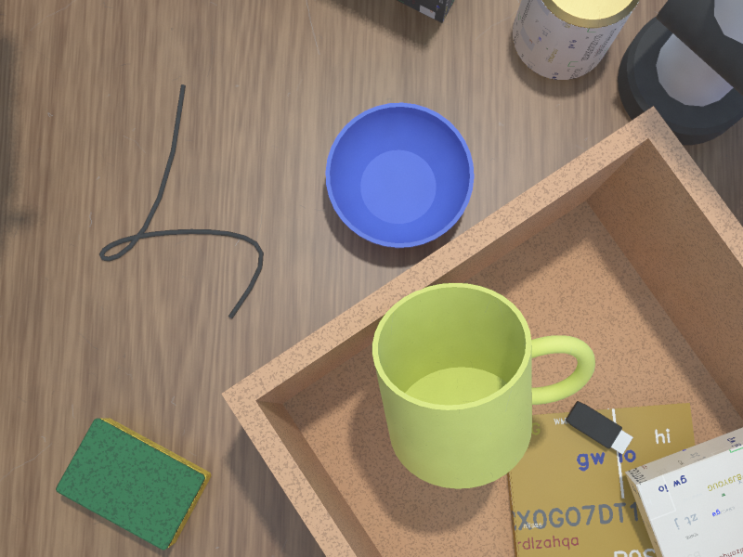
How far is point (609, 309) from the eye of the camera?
0.719 m

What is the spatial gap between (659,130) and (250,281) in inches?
12.45

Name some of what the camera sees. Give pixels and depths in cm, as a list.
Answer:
- plug (598,427): 68.2 cm
- sponge (133,482): 67.2 cm

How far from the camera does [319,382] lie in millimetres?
711

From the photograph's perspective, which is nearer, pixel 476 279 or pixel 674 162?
pixel 674 162

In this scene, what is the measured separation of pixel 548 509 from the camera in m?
0.685

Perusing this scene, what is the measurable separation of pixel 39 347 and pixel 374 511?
27.5 cm

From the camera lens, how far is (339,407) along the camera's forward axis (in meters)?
0.709

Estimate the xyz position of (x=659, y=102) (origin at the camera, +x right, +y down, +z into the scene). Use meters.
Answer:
(0.210, -0.128, 0.708)

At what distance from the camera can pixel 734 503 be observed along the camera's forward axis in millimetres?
643

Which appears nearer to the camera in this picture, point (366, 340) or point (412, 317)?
point (412, 317)

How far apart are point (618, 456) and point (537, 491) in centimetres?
6.3

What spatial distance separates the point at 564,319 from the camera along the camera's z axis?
2.354ft

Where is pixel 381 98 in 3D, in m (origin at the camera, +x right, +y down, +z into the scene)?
(0.007, -0.138, 0.744)

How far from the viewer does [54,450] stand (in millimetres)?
707

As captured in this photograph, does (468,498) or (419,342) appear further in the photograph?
(468,498)

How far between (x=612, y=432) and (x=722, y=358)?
9.1 centimetres

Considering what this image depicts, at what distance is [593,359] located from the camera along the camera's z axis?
21.30 inches
